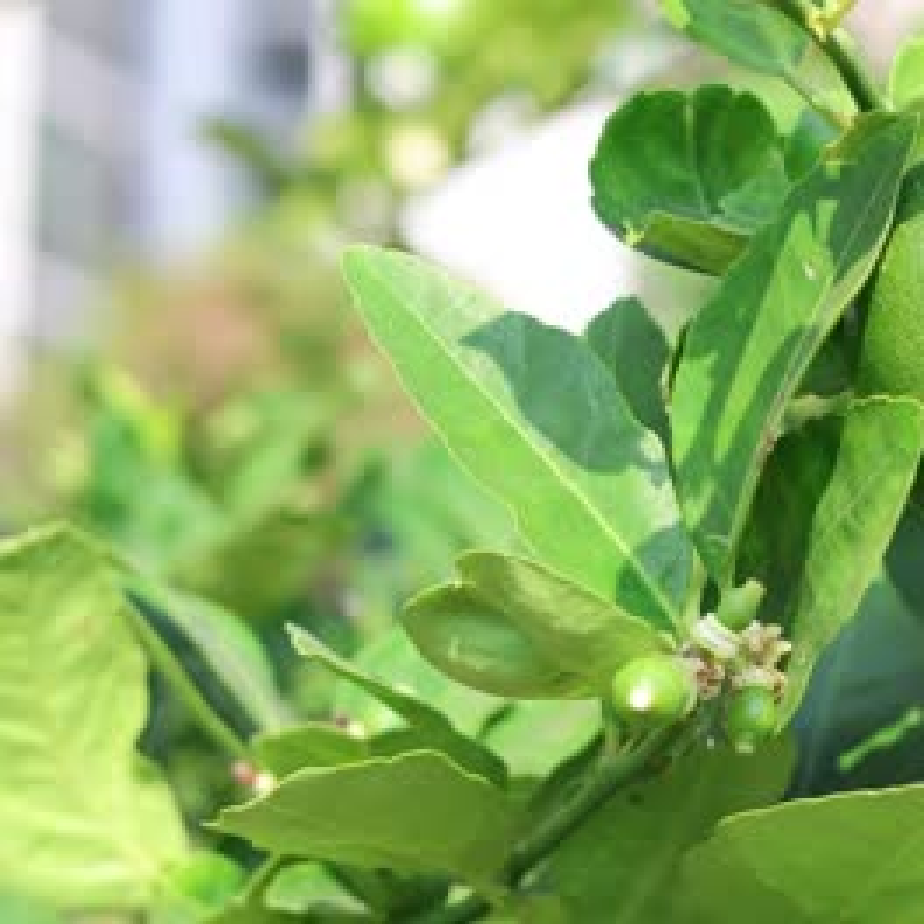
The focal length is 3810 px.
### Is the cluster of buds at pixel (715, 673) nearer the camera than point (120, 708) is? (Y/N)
Y

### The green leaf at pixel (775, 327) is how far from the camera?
~0.482 metres

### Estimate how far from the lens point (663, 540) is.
~0.499 metres

